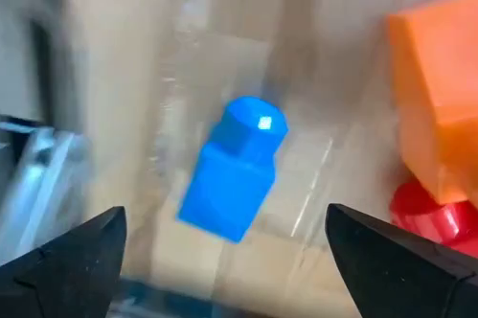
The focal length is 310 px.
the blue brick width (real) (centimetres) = 3
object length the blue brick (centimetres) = 6
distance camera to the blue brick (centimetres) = 13
